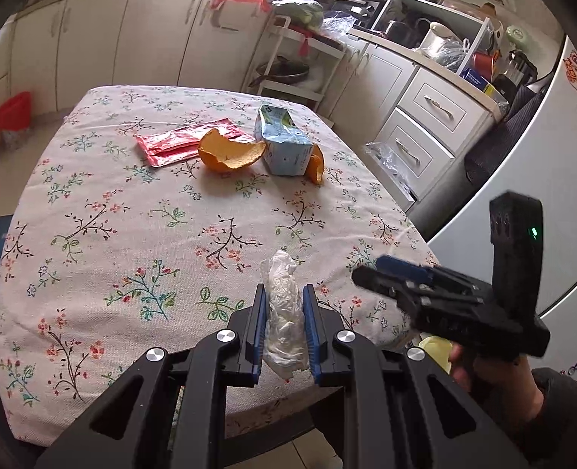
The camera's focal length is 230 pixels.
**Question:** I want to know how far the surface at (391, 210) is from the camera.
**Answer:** 328 millimetres

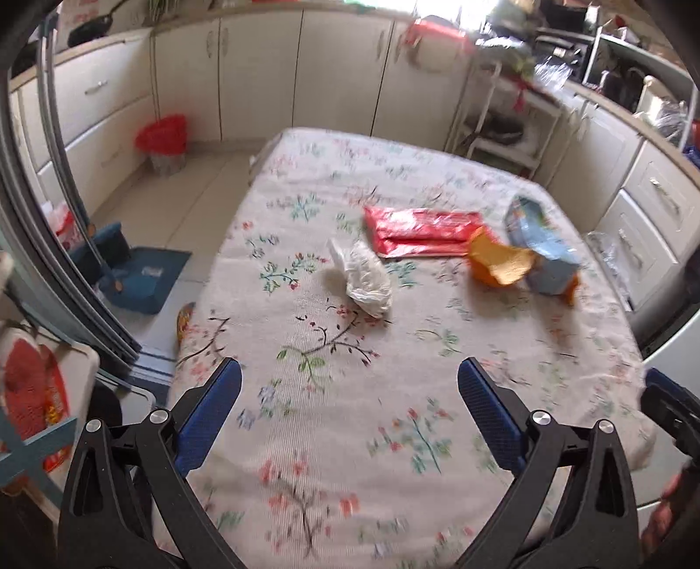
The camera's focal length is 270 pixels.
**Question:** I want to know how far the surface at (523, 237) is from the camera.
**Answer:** 236 millimetres

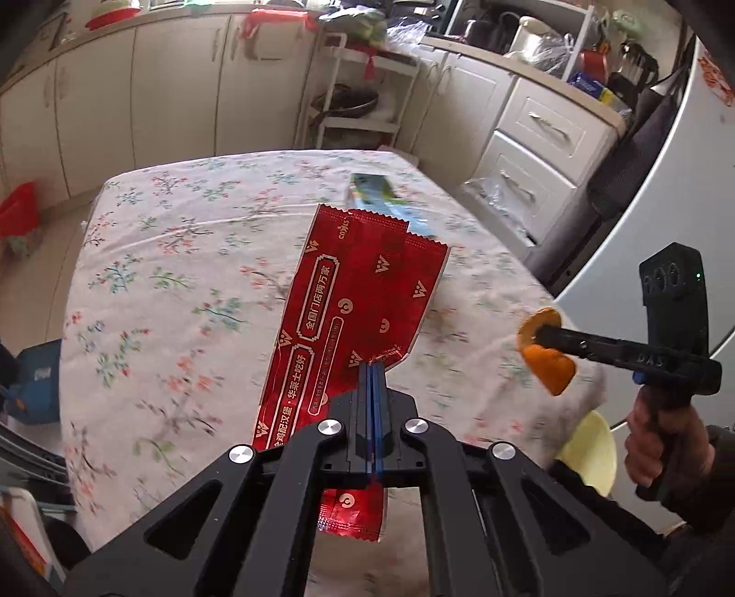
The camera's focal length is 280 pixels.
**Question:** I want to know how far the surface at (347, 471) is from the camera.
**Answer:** 65 millimetres

